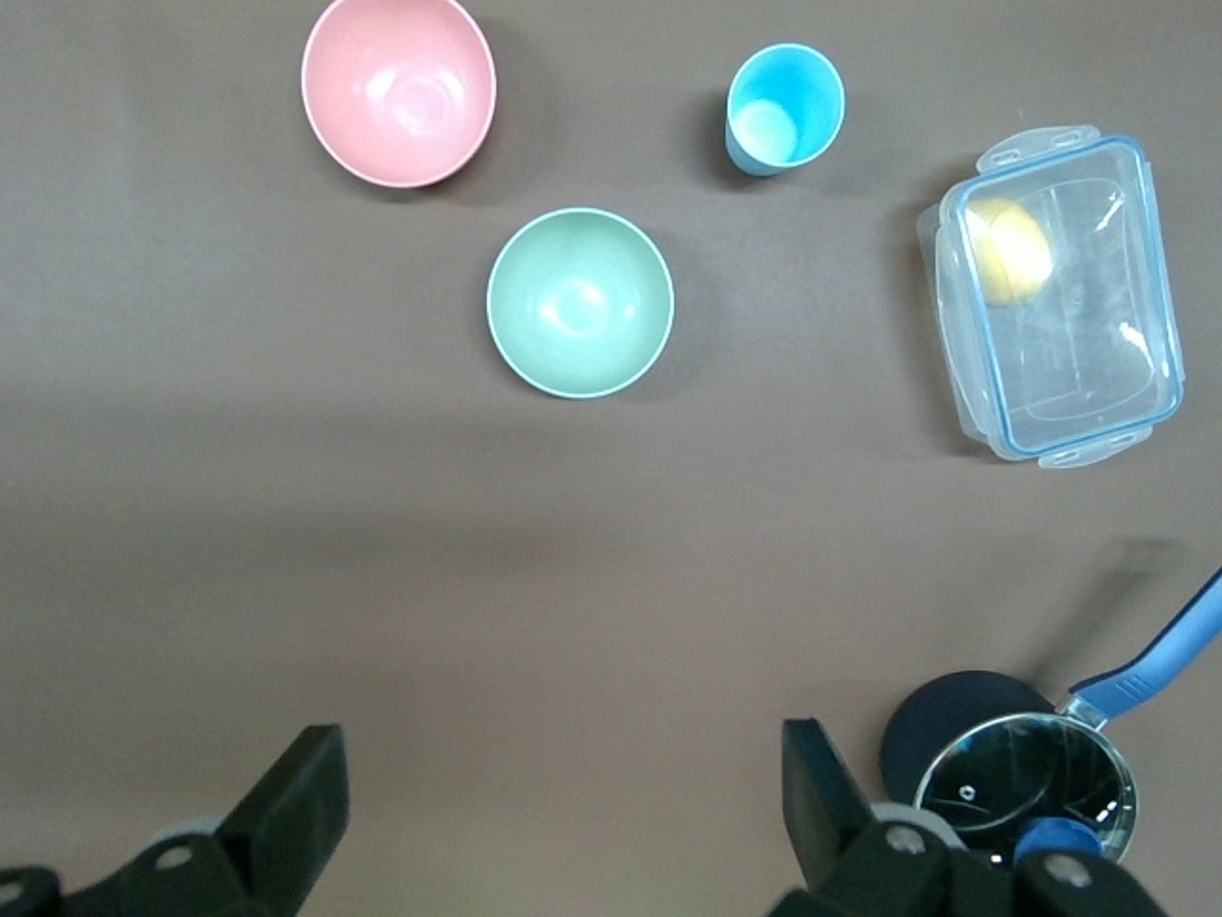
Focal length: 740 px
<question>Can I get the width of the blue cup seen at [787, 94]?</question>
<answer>83 mm</answer>
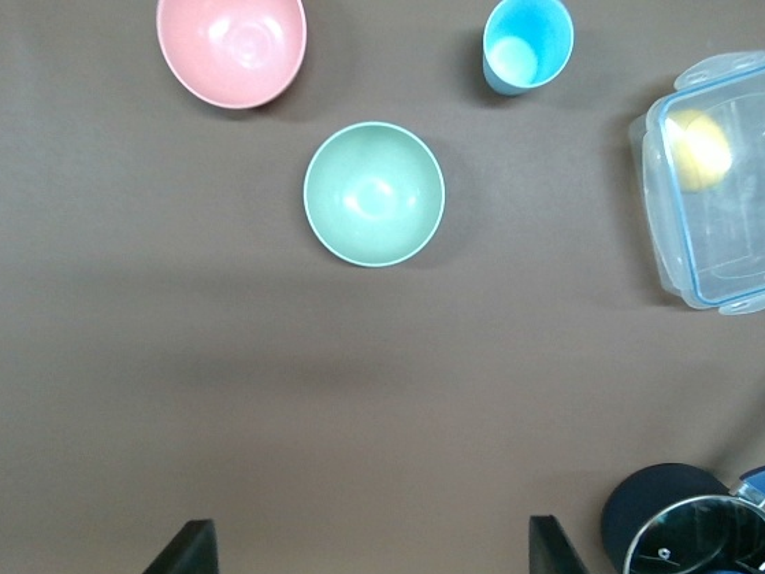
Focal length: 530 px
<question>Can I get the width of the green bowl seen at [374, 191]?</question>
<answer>136 mm</answer>
